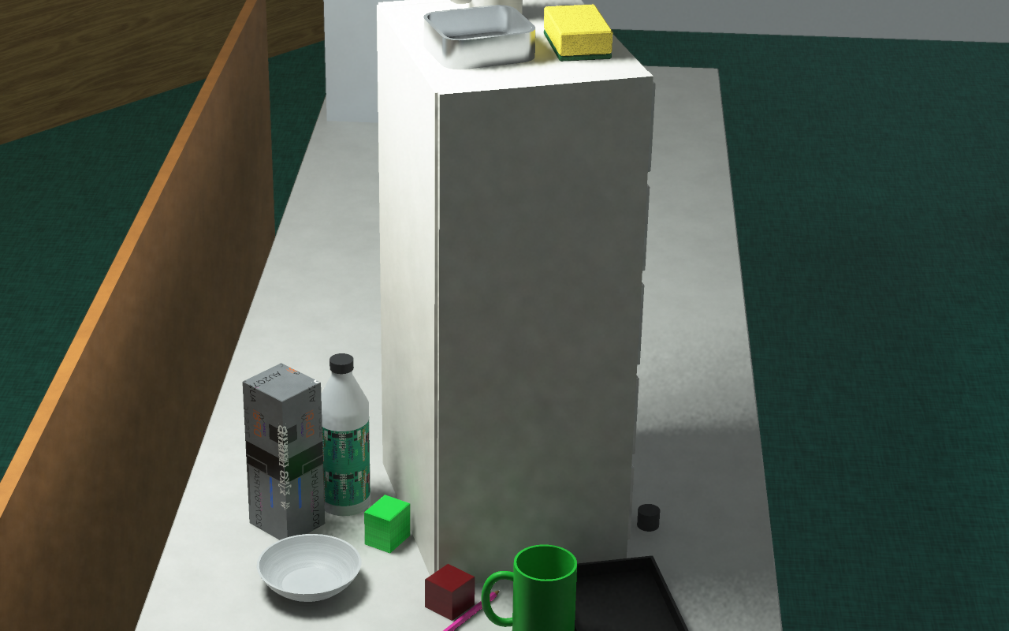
How far away does the block at (387, 524) sit from the point where this was shot? In feet, please. Leave out the unit.

8.2

Compared with pixel (735, 304), is the cube at (449, 591) closer to the camera? Answer yes or no.

yes

Is it the case that the sponge at (578, 32) lies farther from the camera than pixel (947, 270)? Answer yes or no.

no

Going by depth from the camera, is pixel (132, 244) the nearer one relative to pixel (530, 128)? Answer yes or no.

no

Which is farther out, pixel (386, 544) or pixel (962, 494)?

pixel (962, 494)

